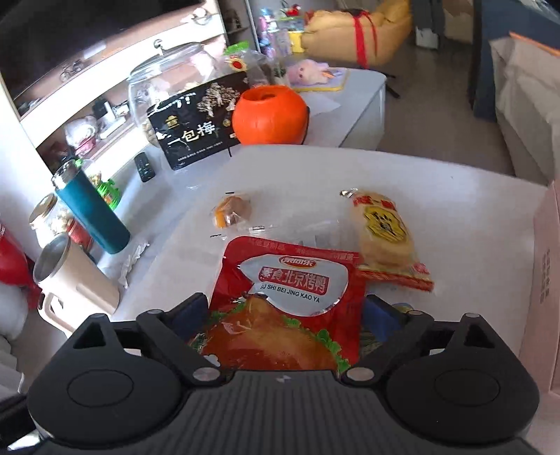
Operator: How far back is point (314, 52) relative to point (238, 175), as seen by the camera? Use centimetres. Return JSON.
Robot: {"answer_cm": 100.6}
